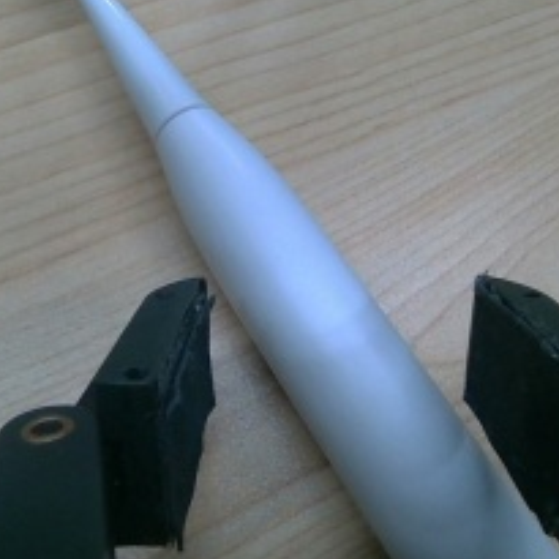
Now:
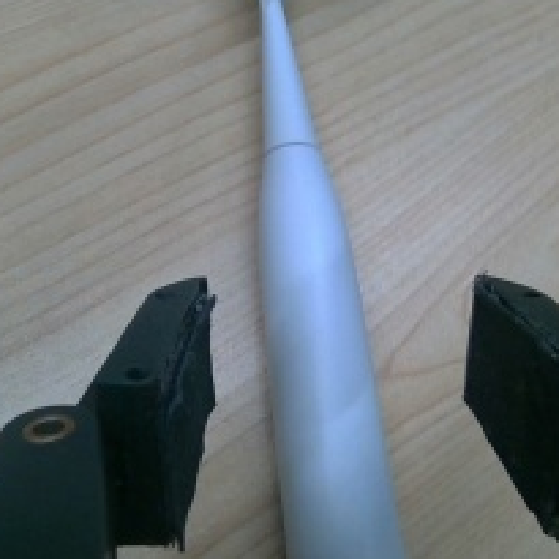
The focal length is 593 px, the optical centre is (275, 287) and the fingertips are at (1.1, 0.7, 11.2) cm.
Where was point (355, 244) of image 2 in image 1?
[377, 216]
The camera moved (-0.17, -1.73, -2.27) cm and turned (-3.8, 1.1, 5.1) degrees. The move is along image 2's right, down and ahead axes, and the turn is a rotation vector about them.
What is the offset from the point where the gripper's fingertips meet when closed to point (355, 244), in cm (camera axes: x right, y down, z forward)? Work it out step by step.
Same point in image 1: (377, 216)
Lens distortion: small
Corrected for the turn = (377, 216) rotated by (3.8, -1.1, -5.1) degrees = (358, 168)
Disparity in y = 168 − 244 = -76 px
Pixels from centre = 168 − 287 = -119 px
Depth = (focal length × move down − pixels from centre × move ahead) / disparity = (593 × (-1.73) − (-119) × (-2.27)) / (-76) = (-1025.89 − 270.13) / (-76) = -1296.02 / (-76) = 17.1 cm
Right of the camera = (x − centre x) × depth / focal length = (355 − 275) × 17.1 / 593 = 2.3 cm
Down from the camera = (y − centre y) × depth / focal length = (244 − 287) × 17.1 / 593 = -1.2 cm
Offset = (right, down, depth) − fingertips = (2.3, -1.2, 17.1) − (1.1, 0.7, 11.2) = (1.2, -1.9, 5.9) cm
Would the fingertips close on that exact spot? no
